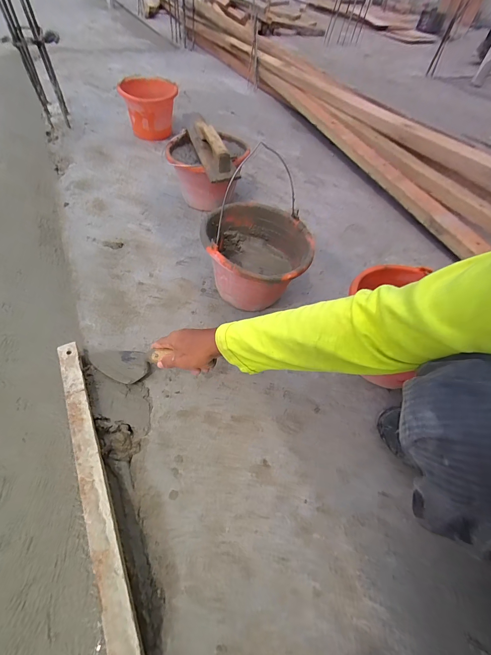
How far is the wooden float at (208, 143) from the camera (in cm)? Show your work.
Opposite edges: (195, 112), (224, 179)
Actual span ≈ 19.7 cm
Span in pixels = √((224 − 195)² + (179 − 112)²) = 73 px
Focal length ≈ 290 px
Distance from the camera = focal length × actual span / span in pixels = 290 × 19.7 / 73 = 78.3 cm
